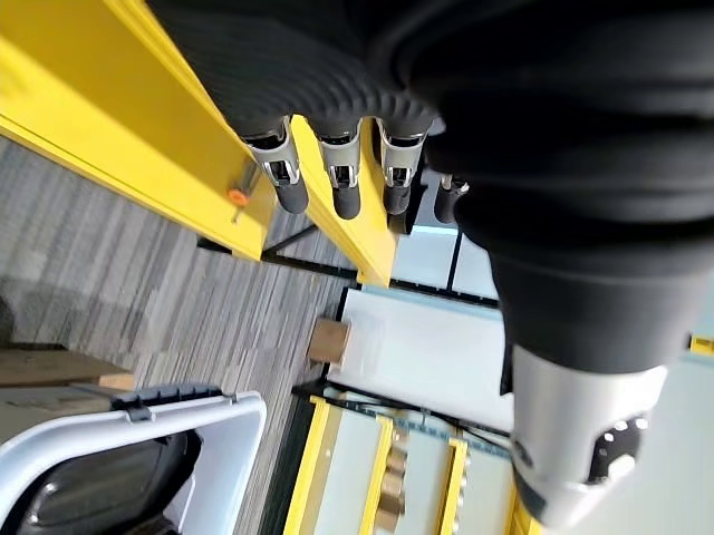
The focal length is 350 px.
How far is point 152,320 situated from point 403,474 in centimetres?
126.0

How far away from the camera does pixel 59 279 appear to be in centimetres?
60.7

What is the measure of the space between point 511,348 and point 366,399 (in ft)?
5.968

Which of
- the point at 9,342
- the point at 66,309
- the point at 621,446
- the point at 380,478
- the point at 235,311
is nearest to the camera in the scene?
the point at 621,446

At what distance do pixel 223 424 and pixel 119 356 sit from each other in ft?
1.278

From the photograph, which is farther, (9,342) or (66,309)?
(66,309)

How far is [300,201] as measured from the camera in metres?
0.175

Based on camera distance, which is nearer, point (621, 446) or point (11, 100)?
point (621, 446)

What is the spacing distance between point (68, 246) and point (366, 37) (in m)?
0.757

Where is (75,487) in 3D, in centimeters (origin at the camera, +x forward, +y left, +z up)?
(32.3, 26.9, -18.6)

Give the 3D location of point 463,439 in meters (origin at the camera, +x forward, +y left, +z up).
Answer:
(1.635, -0.456, -0.711)

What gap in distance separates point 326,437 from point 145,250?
1200 mm

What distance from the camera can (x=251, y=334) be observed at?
120.3cm

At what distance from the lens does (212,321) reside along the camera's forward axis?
1.001 metres

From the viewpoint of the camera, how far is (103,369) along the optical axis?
0.575 m

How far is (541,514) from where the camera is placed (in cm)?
8.0

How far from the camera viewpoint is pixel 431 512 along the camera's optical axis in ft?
5.175

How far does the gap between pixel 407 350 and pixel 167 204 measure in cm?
148.1

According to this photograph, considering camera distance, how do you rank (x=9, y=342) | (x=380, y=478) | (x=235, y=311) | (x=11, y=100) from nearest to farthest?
(x=11, y=100) → (x=9, y=342) → (x=235, y=311) → (x=380, y=478)

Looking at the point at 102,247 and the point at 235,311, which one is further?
the point at 235,311

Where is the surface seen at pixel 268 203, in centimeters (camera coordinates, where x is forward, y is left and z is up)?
(83.2, 23.1, 20.0)

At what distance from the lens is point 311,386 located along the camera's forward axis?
171.5cm

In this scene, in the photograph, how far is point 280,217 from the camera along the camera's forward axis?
111.9 centimetres
